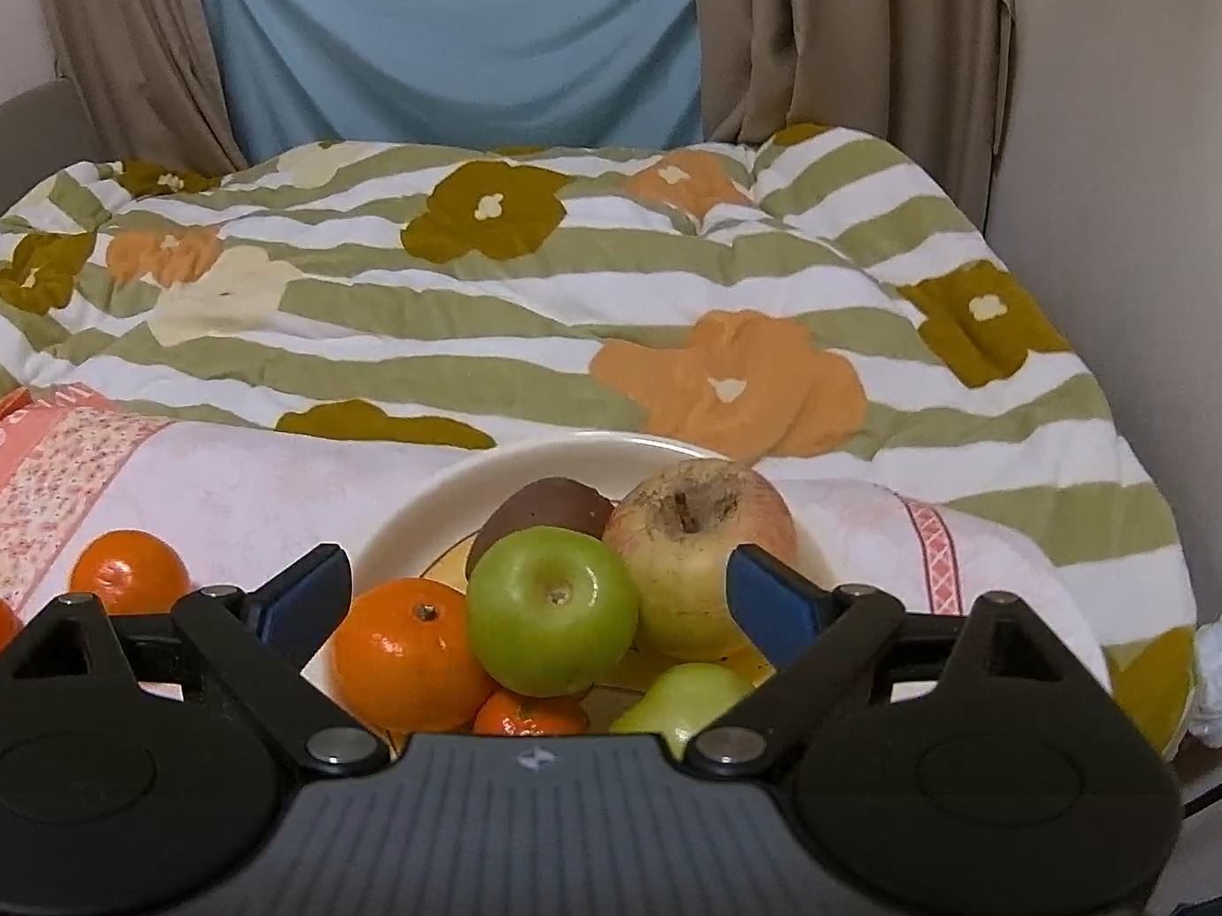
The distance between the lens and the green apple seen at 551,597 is 19 cm.
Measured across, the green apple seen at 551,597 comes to 5 cm.
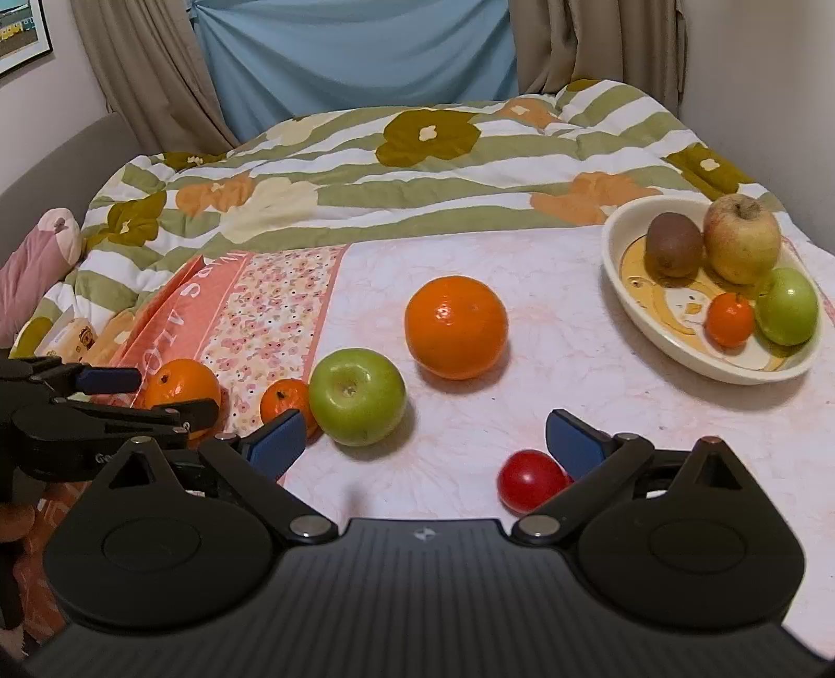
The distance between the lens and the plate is 24 cm.
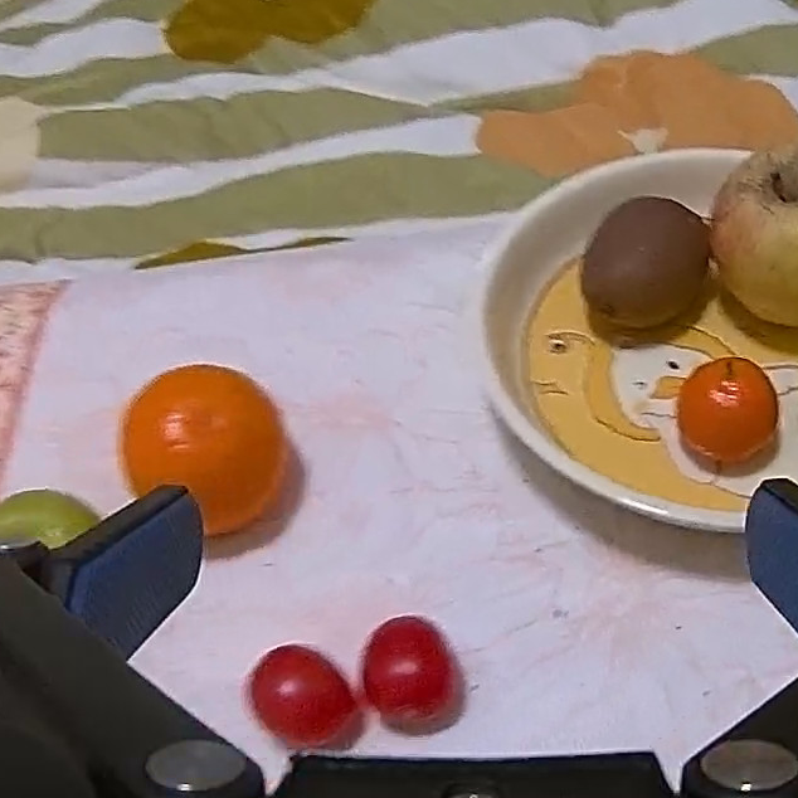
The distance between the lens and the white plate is 37 cm.
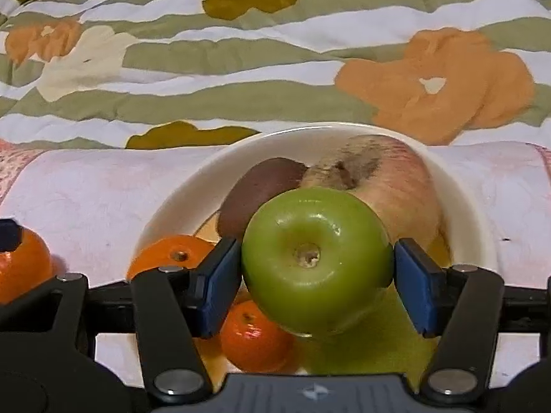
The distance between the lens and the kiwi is 26 cm.
